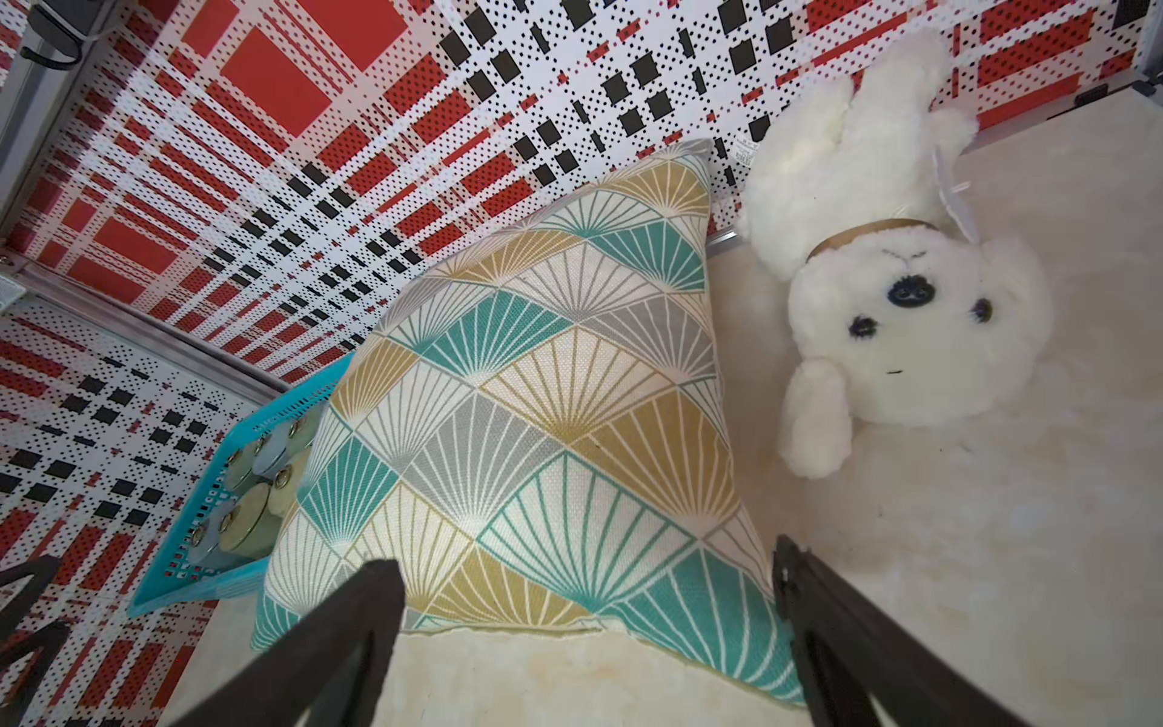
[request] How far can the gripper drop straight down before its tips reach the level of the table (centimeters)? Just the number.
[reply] 21.5
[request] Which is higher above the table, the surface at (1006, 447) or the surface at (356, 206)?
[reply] surface at (356, 206)
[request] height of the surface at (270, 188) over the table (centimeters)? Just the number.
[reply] 29.1
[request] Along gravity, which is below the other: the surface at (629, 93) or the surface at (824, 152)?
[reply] surface at (824, 152)
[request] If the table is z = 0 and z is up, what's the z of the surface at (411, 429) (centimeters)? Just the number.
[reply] 16.0
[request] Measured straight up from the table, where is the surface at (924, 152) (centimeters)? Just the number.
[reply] 9.9
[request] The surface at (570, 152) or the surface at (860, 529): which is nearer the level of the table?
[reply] surface at (860, 529)
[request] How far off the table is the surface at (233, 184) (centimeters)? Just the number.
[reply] 31.6
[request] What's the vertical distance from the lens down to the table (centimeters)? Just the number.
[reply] 30.6
